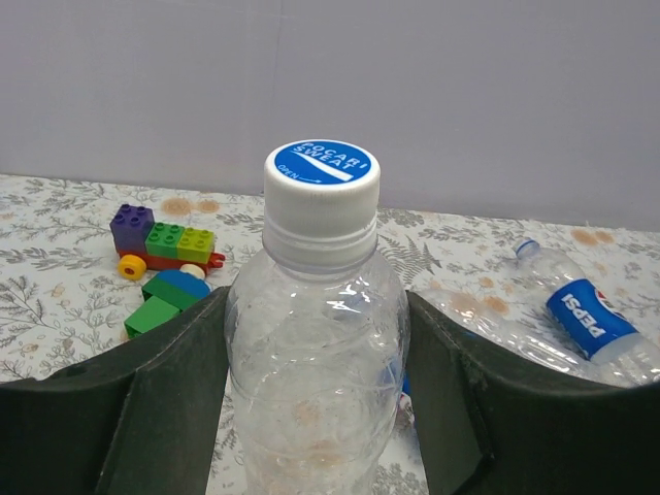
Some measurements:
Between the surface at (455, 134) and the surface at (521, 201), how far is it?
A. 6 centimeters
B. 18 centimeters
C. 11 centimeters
B
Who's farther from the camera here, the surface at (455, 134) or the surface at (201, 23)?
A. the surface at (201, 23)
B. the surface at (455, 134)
B
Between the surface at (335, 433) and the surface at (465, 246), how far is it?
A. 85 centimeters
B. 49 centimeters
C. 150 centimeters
B
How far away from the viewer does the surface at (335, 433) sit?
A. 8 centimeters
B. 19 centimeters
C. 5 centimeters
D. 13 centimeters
D
